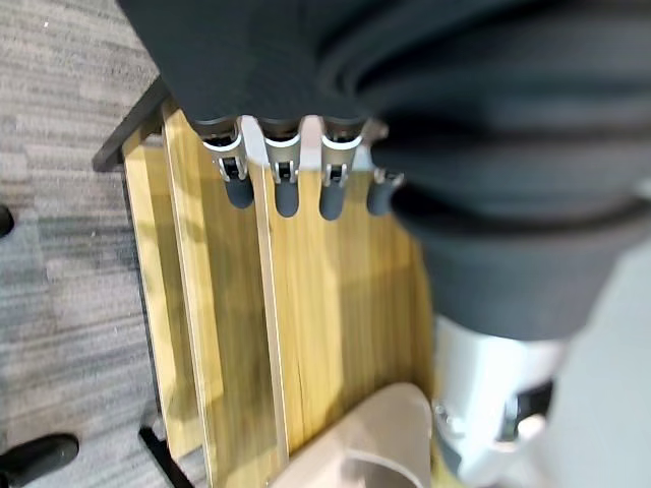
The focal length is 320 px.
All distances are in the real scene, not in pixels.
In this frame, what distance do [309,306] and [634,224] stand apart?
233 mm

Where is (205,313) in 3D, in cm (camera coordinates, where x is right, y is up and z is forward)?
(-14.7, -5.8, 36.4)

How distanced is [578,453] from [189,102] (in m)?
0.41

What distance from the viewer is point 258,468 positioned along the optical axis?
0.42m

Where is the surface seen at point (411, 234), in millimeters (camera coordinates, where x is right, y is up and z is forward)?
(18, 7, 72)

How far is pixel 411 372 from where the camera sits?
376 mm

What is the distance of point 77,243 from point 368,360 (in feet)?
1.62

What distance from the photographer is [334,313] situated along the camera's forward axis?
291mm

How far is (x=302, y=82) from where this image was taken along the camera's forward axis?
6.7 centimetres

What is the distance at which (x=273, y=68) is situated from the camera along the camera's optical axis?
64 mm

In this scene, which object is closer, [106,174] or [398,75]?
[398,75]

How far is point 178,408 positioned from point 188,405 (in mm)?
17

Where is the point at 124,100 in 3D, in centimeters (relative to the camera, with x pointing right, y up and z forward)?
(-34.6, 27.0, 52.3)

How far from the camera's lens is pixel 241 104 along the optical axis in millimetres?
76

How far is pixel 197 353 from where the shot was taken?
36.5 centimetres

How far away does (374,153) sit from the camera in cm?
7.1

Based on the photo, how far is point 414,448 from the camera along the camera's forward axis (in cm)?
29.5

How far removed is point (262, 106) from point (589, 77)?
0.208 ft

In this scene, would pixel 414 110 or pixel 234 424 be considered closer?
pixel 414 110

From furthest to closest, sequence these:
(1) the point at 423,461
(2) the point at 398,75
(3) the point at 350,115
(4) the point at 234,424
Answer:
(4) the point at 234,424
(1) the point at 423,461
(3) the point at 350,115
(2) the point at 398,75

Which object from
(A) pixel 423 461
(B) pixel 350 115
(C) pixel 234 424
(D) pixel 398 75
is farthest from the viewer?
(C) pixel 234 424

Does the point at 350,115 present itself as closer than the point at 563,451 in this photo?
Yes

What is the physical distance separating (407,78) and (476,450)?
114mm
